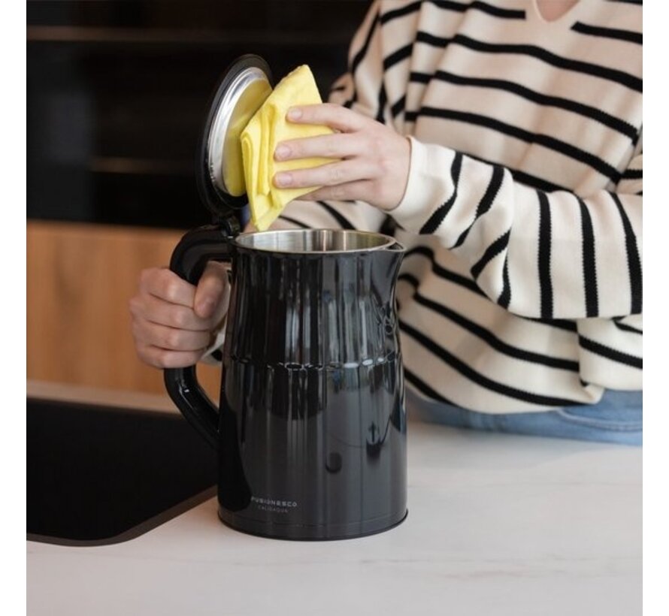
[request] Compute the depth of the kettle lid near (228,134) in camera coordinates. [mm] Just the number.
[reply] 1294
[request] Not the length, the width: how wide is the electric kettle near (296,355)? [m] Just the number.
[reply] 0.167
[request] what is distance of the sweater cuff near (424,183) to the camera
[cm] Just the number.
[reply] 144.1
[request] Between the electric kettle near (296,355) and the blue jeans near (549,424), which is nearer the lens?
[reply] electric kettle
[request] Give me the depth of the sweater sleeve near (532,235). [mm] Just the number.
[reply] 1507
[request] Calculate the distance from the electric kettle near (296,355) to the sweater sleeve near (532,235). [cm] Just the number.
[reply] 31.0
